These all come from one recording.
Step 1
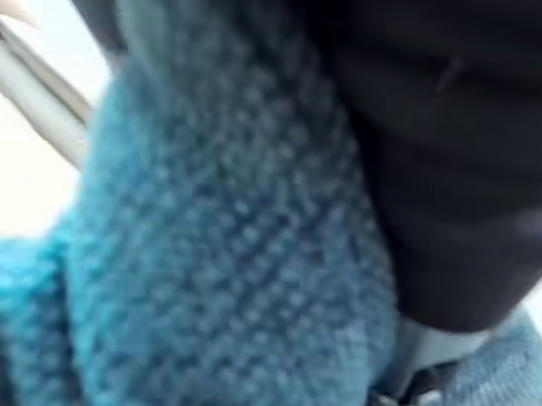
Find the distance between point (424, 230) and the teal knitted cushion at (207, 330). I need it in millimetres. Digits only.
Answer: 32
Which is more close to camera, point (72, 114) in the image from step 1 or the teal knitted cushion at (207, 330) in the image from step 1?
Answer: teal knitted cushion at (207, 330) in the image from step 1
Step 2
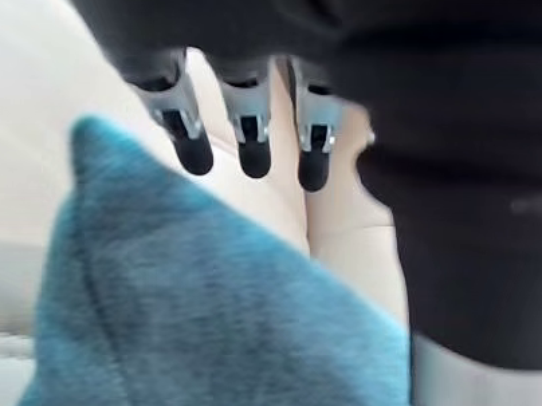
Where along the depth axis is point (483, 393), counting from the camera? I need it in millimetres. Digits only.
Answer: 52
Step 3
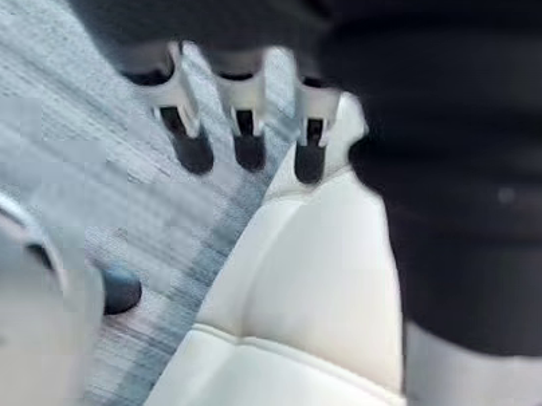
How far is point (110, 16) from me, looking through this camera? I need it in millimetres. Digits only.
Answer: 76
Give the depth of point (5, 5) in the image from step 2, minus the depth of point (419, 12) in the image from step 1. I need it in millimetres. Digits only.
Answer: 115
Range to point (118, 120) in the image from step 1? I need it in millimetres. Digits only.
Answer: 55
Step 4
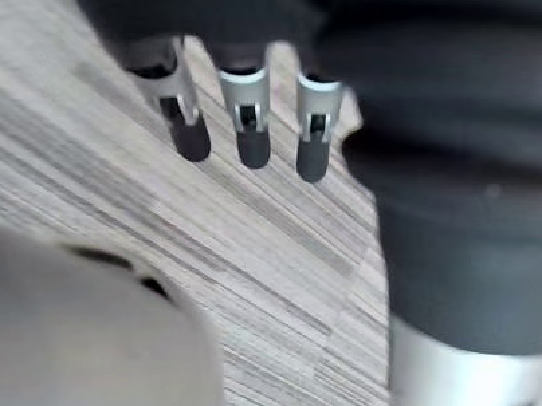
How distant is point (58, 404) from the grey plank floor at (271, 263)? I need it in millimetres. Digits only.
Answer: 497
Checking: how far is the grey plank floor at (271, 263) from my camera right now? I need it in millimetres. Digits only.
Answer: 617
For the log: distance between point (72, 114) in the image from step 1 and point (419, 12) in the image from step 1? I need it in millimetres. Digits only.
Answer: 450
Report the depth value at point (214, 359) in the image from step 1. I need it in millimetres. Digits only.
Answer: 50
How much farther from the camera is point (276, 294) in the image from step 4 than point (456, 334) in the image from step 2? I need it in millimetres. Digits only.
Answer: 552
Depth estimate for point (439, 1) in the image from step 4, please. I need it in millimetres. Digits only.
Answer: 77
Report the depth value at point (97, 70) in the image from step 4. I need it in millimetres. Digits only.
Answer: 618
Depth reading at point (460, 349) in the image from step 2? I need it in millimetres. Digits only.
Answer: 52
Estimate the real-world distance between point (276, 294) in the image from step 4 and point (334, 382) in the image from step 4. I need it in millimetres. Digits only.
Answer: 166
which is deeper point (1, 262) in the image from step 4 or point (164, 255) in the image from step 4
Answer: point (164, 255) in the image from step 4
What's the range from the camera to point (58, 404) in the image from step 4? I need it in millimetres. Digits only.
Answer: 126
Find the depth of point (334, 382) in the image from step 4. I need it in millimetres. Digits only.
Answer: 590
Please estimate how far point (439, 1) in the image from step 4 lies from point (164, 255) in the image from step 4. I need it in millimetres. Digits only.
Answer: 528
